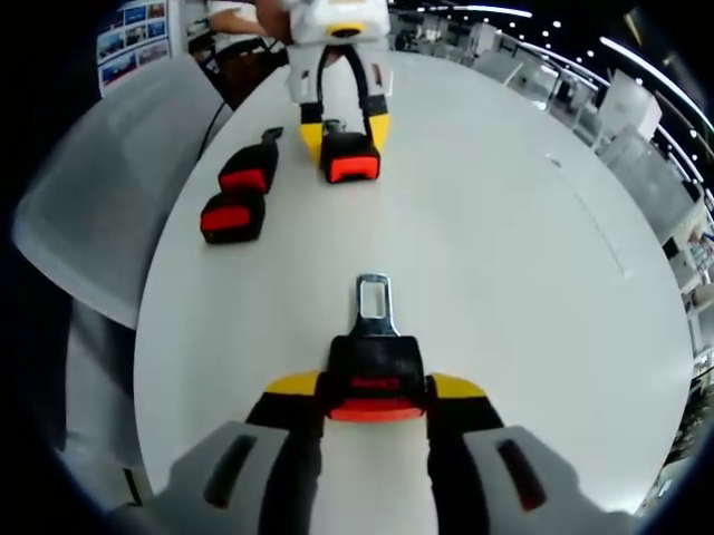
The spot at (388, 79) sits 16.8 centimetres from the camera.
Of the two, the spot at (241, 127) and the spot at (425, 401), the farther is the spot at (241, 127).
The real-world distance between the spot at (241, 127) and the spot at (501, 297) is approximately 42.1 centimetres.
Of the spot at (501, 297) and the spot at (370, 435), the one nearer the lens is the spot at (370, 435).
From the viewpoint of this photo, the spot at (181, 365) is 11.9 centimetres away.
